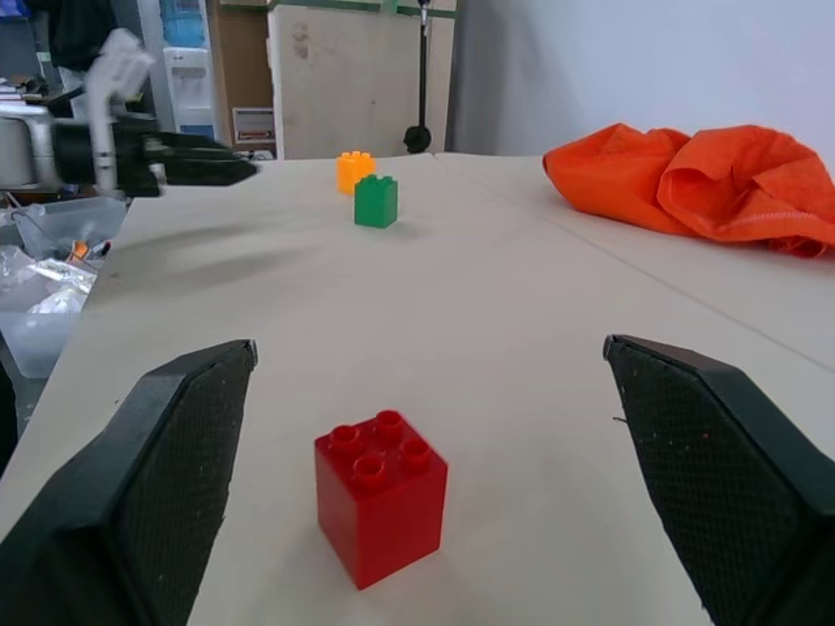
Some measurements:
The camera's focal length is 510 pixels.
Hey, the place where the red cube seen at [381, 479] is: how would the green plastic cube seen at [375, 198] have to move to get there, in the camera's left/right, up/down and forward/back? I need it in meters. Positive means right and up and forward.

+0.024, -0.152, -0.321

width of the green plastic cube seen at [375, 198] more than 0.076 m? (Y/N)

N.

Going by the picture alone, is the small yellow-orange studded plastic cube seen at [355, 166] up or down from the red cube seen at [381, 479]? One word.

up

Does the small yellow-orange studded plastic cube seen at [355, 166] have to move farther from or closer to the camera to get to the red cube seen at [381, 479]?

closer

